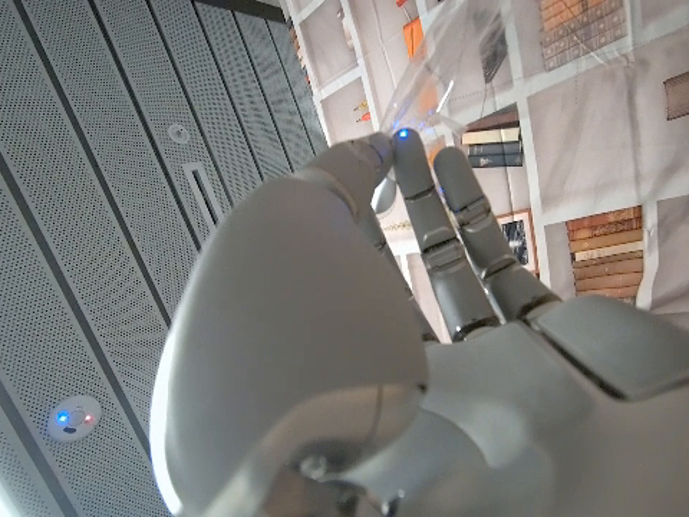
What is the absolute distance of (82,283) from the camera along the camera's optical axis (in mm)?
979

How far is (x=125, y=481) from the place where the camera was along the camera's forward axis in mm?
948

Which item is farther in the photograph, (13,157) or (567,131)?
(13,157)

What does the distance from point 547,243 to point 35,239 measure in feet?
4.161

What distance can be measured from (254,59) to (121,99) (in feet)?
2.232

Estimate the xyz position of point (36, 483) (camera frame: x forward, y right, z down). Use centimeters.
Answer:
(83.6, -75.8, 51.3)

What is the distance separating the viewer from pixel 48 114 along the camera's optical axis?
101.5 centimetres

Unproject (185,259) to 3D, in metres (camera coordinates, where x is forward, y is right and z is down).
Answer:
(1.193, -0.565, 0.004)

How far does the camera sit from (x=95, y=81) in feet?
3.679

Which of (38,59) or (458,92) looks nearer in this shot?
(458,92)

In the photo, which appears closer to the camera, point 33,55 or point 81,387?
point 81,387

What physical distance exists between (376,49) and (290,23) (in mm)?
272

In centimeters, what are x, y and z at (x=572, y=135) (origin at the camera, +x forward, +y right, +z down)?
(51.0, 37.9, -18.7)

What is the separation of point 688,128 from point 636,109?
6.8cm

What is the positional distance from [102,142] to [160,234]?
30.7cm

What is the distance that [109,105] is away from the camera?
113.2 cm

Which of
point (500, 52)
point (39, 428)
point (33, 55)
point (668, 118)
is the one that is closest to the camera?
point (668, 118)

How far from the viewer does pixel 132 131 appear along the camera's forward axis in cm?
116.4

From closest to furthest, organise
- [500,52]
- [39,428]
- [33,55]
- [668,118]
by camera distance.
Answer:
[668,118], [500,52], [39,428], [33,55]

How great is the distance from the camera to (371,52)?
0.703 metres

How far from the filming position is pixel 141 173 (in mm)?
1153

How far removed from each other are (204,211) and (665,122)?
1.308 metres

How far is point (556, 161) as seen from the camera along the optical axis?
532 mm
